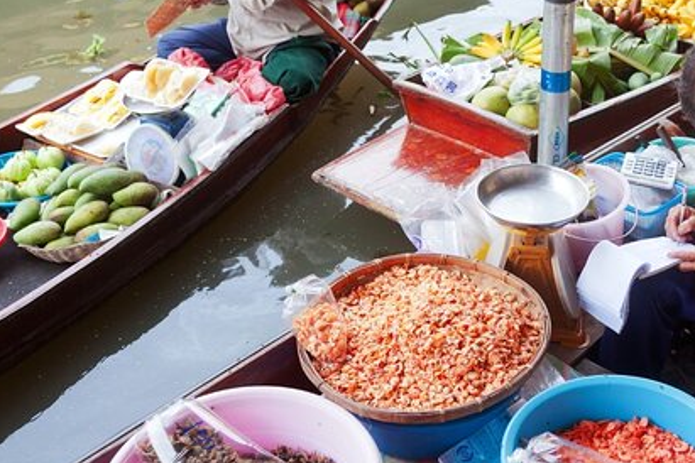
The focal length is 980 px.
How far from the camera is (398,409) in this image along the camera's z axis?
7.45 ft

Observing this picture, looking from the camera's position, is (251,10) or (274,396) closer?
(274,396)

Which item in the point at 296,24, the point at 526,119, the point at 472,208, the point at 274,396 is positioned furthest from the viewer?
the point at 296,24

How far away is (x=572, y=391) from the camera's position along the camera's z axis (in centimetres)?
236

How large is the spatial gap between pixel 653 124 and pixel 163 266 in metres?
2.09

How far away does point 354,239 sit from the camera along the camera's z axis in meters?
4.38

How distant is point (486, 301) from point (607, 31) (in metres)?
2.35

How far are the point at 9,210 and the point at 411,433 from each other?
2.49 meters

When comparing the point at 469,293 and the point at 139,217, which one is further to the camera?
the point at 139,217

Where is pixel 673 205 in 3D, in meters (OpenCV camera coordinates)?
(1.01, -0.08, 2.98)

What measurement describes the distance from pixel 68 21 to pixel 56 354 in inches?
128

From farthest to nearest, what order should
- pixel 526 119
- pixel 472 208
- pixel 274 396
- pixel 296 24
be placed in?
pixel 296 24, pixel 526 119, pixel 472 208, pixel 274 396

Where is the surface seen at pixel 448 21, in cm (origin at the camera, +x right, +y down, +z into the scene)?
(65, -135, 624)

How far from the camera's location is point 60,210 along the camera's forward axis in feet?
13.2

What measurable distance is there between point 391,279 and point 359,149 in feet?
5.16

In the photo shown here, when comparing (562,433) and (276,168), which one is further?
(276,168)

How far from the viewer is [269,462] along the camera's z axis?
7.32 feet

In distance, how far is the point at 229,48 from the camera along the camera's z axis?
4.96 meters

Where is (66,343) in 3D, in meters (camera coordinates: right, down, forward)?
(-1.06, 0.42, 3.85)

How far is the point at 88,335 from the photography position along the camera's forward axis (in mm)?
3909

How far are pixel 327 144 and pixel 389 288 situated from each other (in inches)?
95.5

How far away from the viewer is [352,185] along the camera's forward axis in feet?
12.9

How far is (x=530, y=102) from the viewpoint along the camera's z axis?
396cm
